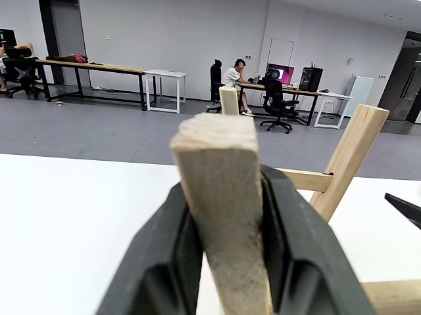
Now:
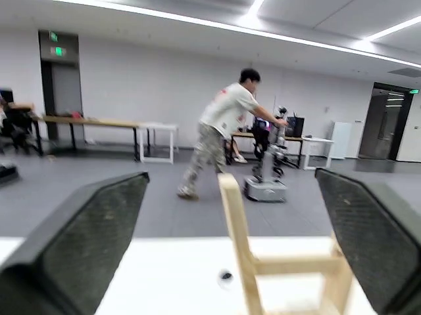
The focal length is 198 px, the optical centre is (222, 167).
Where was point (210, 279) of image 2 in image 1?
hidden
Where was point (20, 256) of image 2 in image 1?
on the gripper
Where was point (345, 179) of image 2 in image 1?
on the gripper
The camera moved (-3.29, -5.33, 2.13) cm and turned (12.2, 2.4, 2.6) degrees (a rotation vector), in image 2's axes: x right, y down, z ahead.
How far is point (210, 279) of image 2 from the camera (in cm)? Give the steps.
In image 1: hidden, so can't triangulate
Depth ≈ 36.7 cm
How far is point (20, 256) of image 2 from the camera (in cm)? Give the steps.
In image 1: it moves with the camera, so can't triangulate
Depth ≈ 4.3 cm
